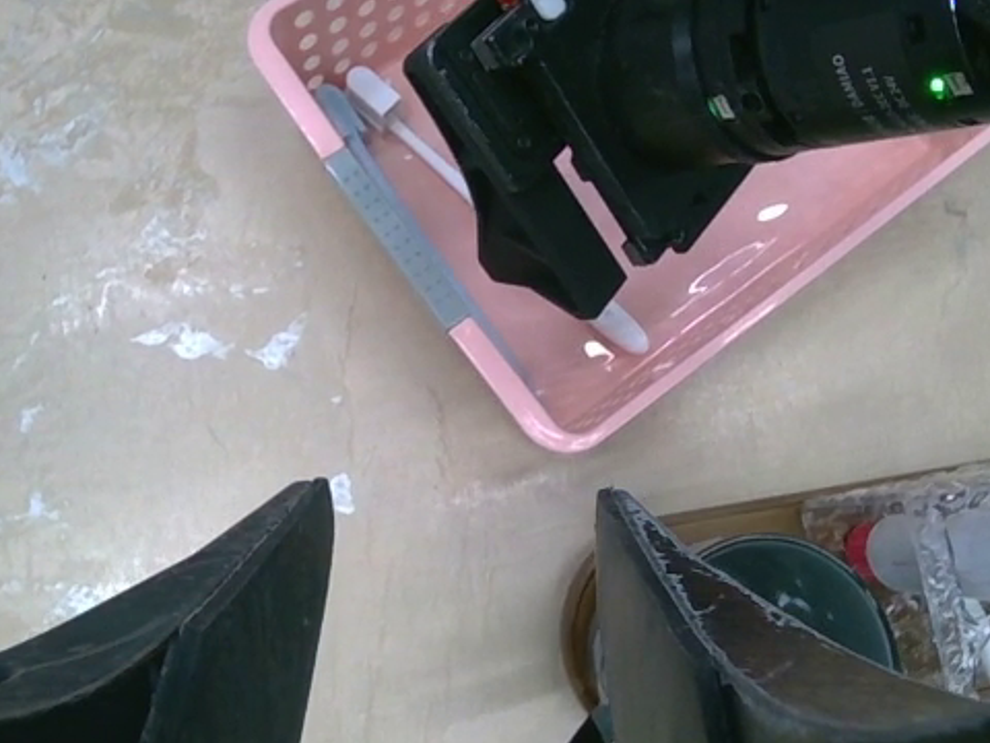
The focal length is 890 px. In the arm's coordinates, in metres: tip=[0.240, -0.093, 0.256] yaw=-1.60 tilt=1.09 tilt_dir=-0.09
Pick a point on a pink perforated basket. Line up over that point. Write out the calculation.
Pink perforated basket: pixel (357, 15)
Where the gripper would land: (415, 548)
Error right in the picture ≈ -0.033 m
Error up in the picture ≈ 0.219 m
Picture right, in the arm's axes = (cos(yaw), sin(yaw)) = (cos(-1.60), sin(-1.60)) = (-0.029, -1.000)
Picture up, in the arm's axes = (-sin(yaw), cos(yaw)) = (1.000, -0.029)
Move = error right × picture right + error up × picture up = -0.033 × (-0.029, -1.000) + 0.219 × (1.000, -0.029) = (0.220, 0.027) m
New position = tip + move = (0.240, -0.093) + (0.220, 0.027) = (0.460, -0.066) m
Length of the move = √(0.220² + 0.027²) = 0.222 m
Lined up already (within 0.02 m)? 0.222 ≥ 0.02, so no
